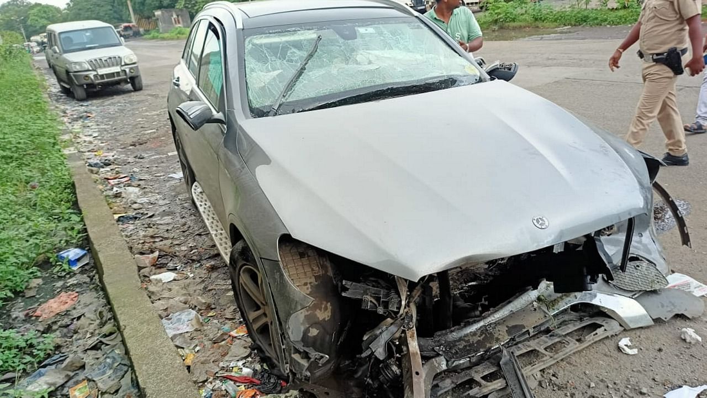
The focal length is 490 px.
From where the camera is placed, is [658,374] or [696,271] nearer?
[658,374]

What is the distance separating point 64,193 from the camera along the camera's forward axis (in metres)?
5.28

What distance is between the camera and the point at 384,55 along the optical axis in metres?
3.25

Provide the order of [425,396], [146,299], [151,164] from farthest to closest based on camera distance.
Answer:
[151,164] → [146,299] → [425,396]

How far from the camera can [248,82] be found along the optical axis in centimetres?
289

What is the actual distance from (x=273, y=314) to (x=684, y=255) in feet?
9.15

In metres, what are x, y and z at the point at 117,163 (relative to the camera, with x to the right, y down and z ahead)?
(-3.22, -0.49, 6.70)

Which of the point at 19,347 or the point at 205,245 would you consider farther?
the point at 205,245

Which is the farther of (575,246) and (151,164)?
(151,164)

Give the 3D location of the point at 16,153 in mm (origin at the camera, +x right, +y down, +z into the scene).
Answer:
(-4463, -596, 6496)

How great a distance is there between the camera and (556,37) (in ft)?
46.6

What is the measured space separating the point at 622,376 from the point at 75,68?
41.2 feet

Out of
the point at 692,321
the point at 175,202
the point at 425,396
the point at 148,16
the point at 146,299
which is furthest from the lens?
the point at 148,16

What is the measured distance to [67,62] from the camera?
11.5m

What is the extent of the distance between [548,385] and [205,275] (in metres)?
2.48

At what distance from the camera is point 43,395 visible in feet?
8.69

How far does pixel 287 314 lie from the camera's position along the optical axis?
208cm

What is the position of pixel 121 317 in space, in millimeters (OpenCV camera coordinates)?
(-1445, 735, 3061)

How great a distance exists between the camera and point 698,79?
7270mm

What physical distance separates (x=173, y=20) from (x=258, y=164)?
5937cm

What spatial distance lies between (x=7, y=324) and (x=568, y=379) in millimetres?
3545

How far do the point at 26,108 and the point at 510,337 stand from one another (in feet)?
34.7

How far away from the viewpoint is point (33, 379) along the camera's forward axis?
9.22ft
